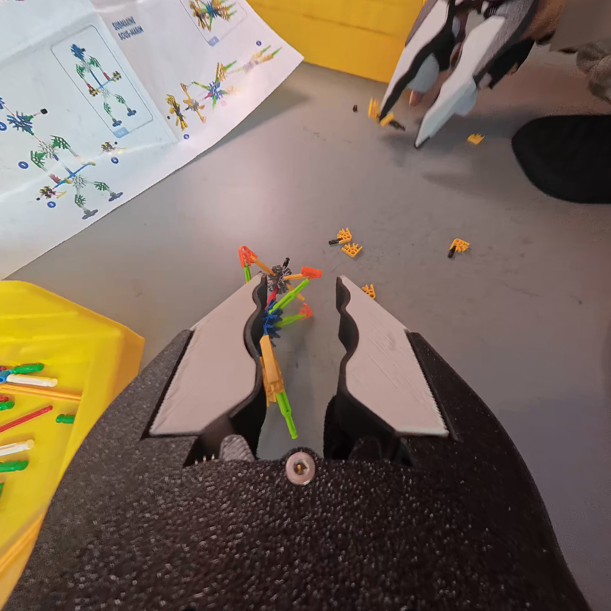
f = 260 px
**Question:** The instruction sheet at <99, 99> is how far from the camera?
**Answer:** 10.0 in

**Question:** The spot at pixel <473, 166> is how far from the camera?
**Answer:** 11.9 in

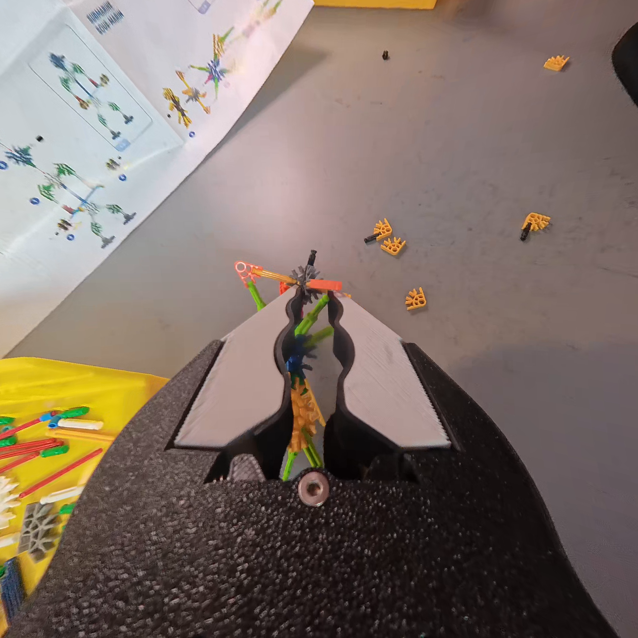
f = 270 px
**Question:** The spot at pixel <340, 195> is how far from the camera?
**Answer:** 9.4 in

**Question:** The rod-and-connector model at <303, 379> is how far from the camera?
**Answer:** 6.2 in

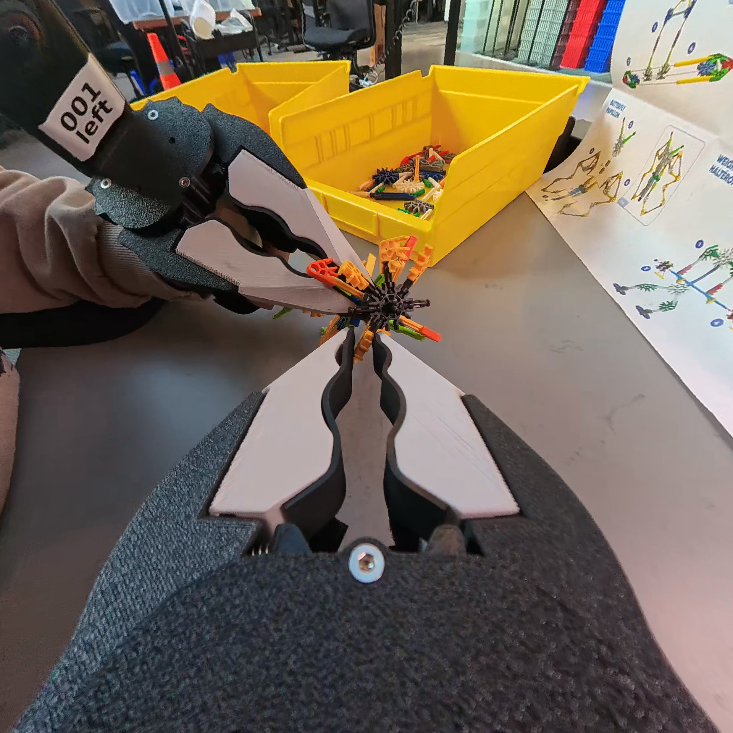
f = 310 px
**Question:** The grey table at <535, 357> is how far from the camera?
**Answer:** 9.4 in

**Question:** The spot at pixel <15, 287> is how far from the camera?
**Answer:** 10.0 in

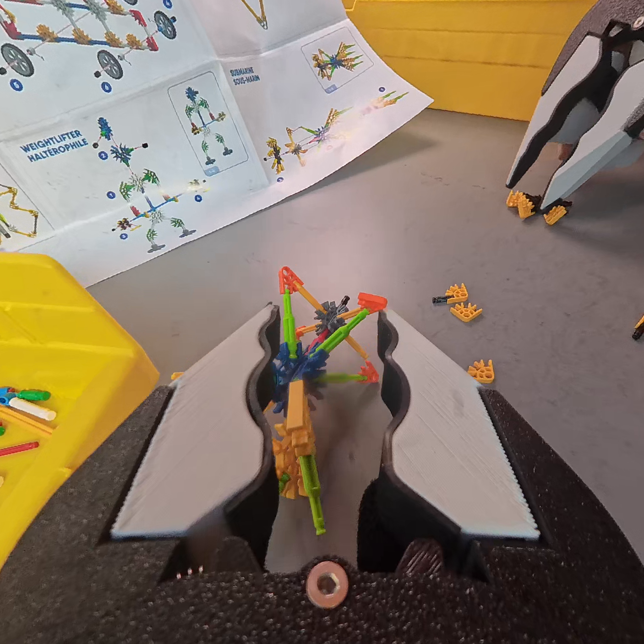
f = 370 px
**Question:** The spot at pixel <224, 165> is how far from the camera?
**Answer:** 14.8 in

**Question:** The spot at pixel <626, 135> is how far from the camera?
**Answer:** 9.6 in

